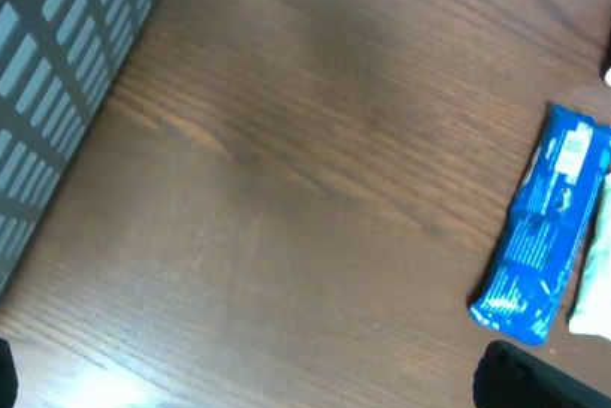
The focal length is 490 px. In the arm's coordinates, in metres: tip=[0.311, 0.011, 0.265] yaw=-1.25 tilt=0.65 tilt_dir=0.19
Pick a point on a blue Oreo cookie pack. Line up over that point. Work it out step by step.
Blue Oreo cookie pack: pixel (553, 204)
Where the gripper would land: (202, 309)
Offset right in the image ≈ 0.268 m
Offset up in the image ≈ 0.081 m
Image right, in the arm's axes = (cos(yaw), sin(yaw)) = (cos(-1.25), sin(-1.25)) = (0.315, -0.949)
Image up, in the arm's axes = (-sin(yaw), cos(yaw)) = (0.949, 0.315)
Move = offset right * image right + offset up * image up = 0.268 * (0.315, -0.949) + 0.081 * (0.949, 0.315) = (0.161, -0.229) m
New position = tip + move = (0.311, 0.011) + (0.161, -0.229) = (0.472, -0.218) m
Distance to move = sqrt(0.161^2 + (-0.229)^2) = 0.280 m
Lined up to begin with (within 0.02 m)? 0.280 >= 0.02, so no
